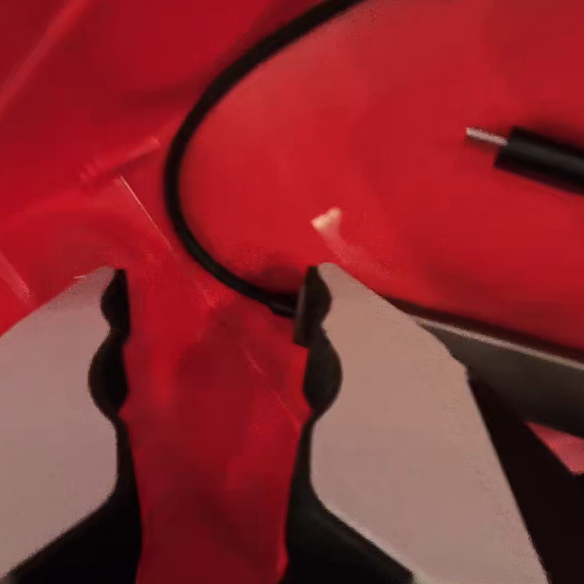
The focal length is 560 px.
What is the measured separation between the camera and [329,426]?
83 millimetres

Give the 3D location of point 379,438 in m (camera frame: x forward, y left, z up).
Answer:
(0.082, -0.012, -0.021)

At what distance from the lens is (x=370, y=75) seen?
0.130 metres

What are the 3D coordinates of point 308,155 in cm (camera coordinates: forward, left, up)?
(14.4, -0.3, 3.4)

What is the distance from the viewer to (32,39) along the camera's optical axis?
7.0cm

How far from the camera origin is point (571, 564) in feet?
0.223

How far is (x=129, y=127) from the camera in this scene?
0.133 metres

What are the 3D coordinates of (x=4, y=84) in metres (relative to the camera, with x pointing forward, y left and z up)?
(0.075, 0.041, 0.029)

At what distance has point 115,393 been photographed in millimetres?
100

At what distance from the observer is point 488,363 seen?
149mm

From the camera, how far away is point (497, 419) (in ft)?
0.288

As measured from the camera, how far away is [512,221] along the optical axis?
135 mm
